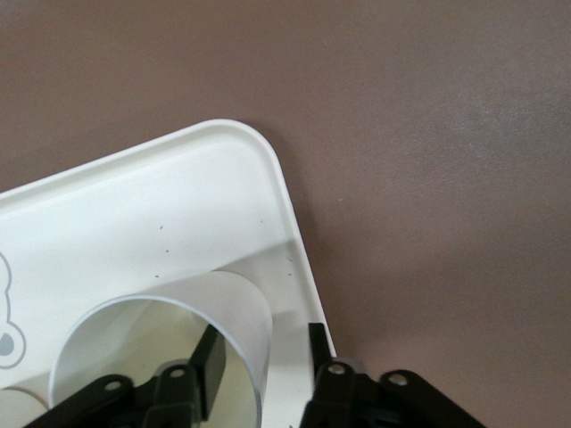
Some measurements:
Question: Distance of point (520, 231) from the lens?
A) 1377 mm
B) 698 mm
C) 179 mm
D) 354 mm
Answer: C

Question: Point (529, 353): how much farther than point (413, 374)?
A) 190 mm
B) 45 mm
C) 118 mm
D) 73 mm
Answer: D

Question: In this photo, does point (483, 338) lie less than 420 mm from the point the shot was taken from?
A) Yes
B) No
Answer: A

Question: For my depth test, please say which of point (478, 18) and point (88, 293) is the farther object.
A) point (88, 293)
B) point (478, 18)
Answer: A

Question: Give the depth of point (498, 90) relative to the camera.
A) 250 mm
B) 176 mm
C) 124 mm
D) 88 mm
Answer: B

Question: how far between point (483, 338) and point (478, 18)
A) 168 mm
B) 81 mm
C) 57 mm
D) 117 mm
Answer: A

